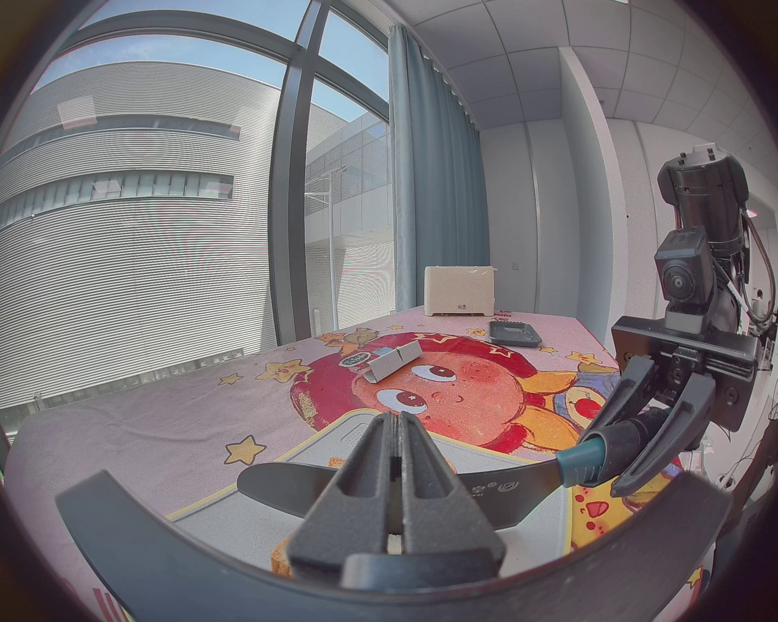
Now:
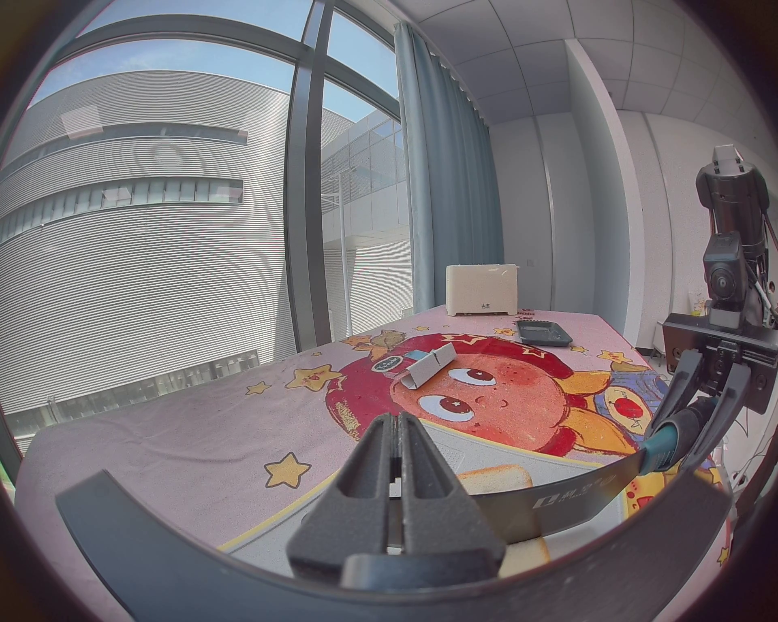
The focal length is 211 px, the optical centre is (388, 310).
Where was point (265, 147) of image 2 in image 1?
[256, 143]
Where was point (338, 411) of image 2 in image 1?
[300, 401]
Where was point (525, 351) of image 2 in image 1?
[493, 351]
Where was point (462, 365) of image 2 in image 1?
[427, 362]
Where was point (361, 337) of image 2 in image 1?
[335, 334]
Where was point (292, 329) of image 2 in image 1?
[273, 326]
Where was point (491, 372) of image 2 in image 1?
[453, 369]
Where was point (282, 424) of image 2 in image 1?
[247, 410]
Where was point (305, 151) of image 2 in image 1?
[291, 151]
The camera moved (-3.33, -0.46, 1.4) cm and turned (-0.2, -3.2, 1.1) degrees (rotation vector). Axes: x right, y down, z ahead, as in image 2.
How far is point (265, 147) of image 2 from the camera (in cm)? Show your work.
Match in image 1: (256, 143)
Lens distortion: too large to triangulate
Depth: about 61.7 cm
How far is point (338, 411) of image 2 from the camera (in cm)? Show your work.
Match in image 1: (300, 401)
Lens distortion: too large to triangulate
Depth: about 21.3 cm
